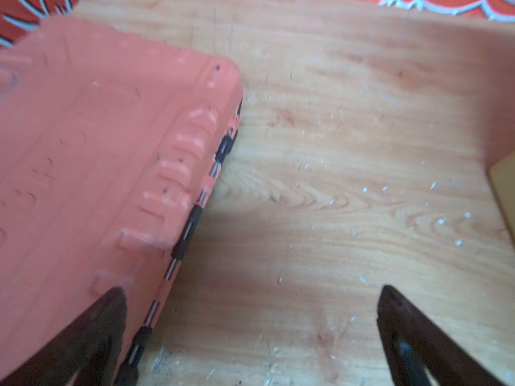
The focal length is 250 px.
Along the approach direction, how far is the orange plastic case at (42, 173) past the fingertips, in millimeters? -> 68
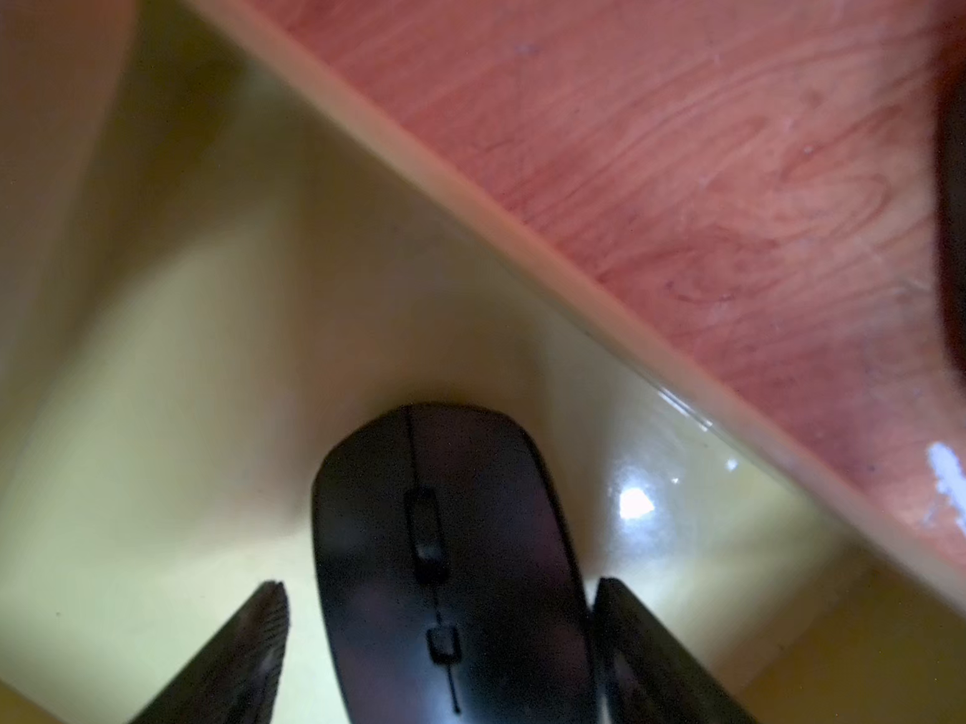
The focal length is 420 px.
Along the approach direction, how far is the yellow drawer at (129, 454) past the fingertips, in millimeters? -> 32
